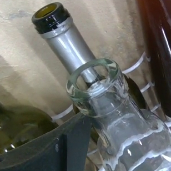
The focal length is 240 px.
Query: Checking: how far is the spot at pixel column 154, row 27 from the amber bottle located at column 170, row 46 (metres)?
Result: 0.025 m.
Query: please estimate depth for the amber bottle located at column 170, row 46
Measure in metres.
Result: 0.229 m.
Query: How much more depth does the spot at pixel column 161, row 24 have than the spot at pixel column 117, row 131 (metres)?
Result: 0.080 m.
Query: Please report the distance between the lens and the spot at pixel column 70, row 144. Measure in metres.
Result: 0.111 m.
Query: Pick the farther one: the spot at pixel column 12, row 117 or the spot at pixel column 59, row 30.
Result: The spot at pixel column 12, row 117.
